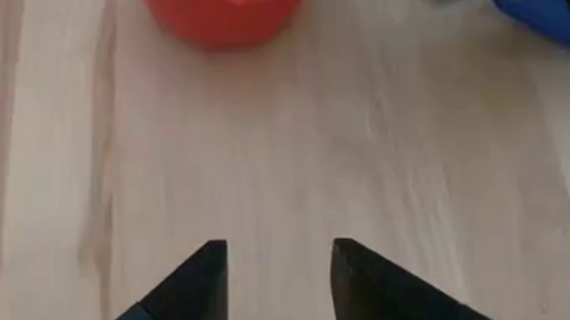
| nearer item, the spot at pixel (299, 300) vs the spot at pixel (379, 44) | the spot at pixel (299, 300) |
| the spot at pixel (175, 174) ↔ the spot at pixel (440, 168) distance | 11.0 cm |
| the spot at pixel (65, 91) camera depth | 22.3 cm |
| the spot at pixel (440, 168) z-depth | 21.6 cm |
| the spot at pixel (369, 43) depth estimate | 23.6 cm |
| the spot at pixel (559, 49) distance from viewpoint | 23.8 cm |
